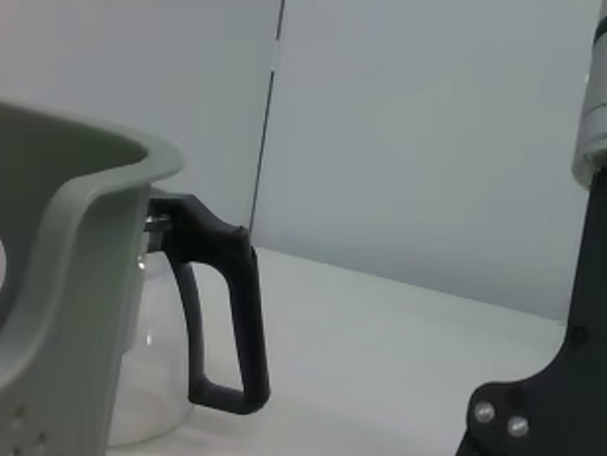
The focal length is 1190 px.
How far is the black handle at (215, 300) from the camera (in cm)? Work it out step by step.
Actual size: about 11.4 cm
Opposite edges: (188, 195), (245, 413)
Size in pixels = sqrt((245 - 188)^2 + (413 - 195)^2) = 225 px
Depth = focal length * actual size / size in pixels = 1190 * 11.4 / 225 = 60.3 cm
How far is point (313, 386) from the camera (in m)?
0.69
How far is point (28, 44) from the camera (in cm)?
67.1
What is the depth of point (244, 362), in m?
0.59
